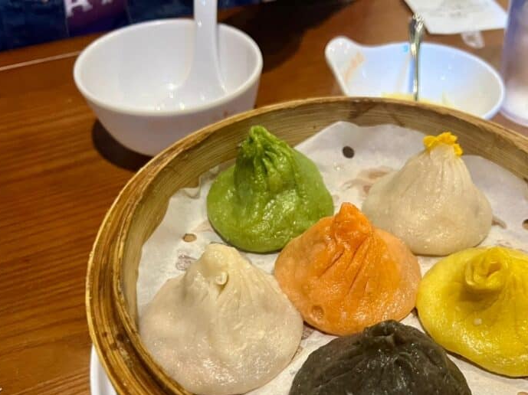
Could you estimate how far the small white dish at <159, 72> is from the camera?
46.7 cm.
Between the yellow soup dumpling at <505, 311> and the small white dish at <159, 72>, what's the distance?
27.5 cm.
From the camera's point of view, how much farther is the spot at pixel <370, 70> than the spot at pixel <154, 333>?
18.4 cm.
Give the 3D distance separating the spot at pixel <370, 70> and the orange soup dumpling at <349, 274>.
21.1 cm.
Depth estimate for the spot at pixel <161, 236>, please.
32.8 cm.
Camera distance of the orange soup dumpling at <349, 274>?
31.2 cm.
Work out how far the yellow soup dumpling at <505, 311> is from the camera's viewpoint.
30.1 cm.
